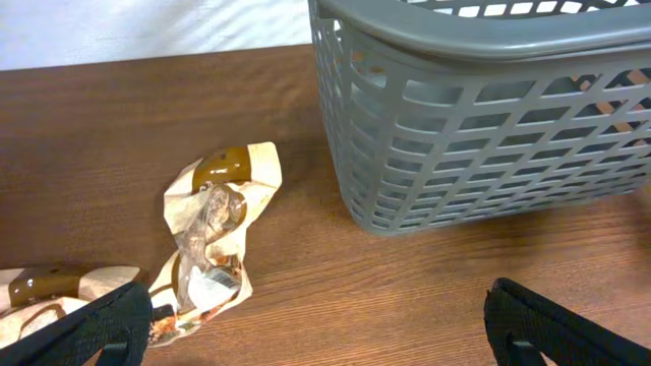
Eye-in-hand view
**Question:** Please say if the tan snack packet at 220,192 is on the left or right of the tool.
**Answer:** Left.

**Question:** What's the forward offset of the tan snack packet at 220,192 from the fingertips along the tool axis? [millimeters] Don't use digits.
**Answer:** Two hundred twenty-three millimetres.

